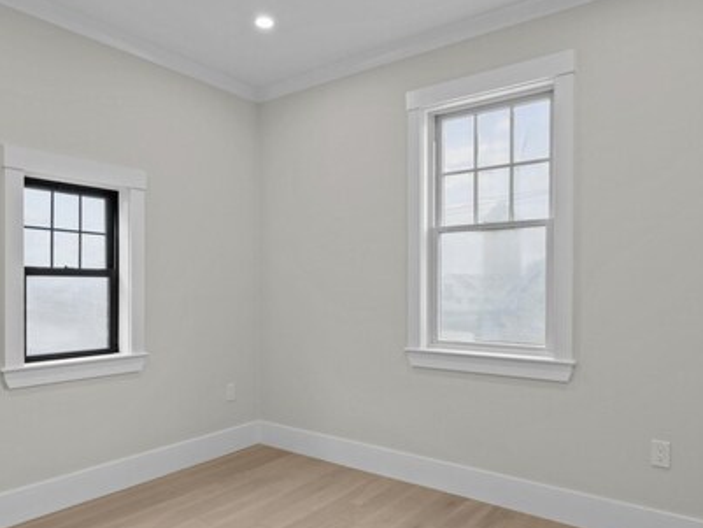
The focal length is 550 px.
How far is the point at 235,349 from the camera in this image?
4.18 m

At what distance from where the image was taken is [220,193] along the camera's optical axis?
408cm

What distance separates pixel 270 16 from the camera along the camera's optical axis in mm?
3221

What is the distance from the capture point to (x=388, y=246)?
3618 millimetres

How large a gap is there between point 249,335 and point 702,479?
305cm

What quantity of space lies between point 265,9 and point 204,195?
1.39m

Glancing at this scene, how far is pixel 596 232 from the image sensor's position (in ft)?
9.18

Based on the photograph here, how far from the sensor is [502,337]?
3.19m

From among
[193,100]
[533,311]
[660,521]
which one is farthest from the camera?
[193,100]

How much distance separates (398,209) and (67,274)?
206 cm

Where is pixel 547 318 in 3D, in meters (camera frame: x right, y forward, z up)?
(1.09, 2.99, -0.30)

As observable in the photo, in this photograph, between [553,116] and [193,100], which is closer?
[553,116]

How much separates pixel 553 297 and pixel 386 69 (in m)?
1.84

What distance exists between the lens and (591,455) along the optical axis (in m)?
2.79

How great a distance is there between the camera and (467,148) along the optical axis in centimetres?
338

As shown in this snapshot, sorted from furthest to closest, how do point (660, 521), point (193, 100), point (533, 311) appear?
point (193, 100) → point (533, 311) → point (660, 521)

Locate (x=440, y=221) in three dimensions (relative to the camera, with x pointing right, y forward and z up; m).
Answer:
(0.57, 3.47, 0.27)

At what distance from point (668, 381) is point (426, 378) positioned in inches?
53.1

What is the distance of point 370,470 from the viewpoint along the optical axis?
143 inches

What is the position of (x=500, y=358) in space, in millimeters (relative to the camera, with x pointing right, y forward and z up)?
(849, 3083, -538)

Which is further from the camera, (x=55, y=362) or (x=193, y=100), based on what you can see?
(x=193, y=100)

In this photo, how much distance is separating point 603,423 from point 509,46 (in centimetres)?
212

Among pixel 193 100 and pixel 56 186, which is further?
pixel 193 100
